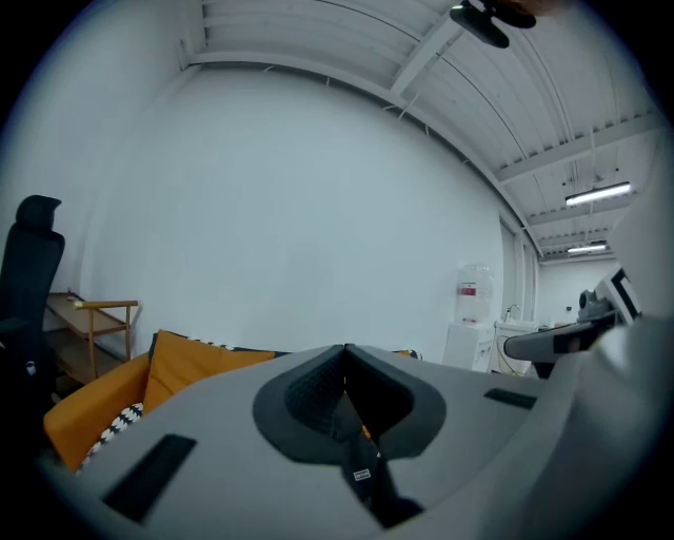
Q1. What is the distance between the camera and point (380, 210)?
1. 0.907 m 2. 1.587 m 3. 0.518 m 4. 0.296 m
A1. 1.

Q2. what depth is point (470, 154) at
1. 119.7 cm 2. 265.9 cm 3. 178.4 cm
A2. 1.

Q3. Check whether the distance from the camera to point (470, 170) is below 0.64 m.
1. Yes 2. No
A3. 2.

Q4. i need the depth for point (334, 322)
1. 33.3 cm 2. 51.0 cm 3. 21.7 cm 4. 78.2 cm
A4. 4.

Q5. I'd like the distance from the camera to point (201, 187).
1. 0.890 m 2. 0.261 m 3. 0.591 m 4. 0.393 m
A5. 3.

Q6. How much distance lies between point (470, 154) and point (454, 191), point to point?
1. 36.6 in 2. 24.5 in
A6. 2.

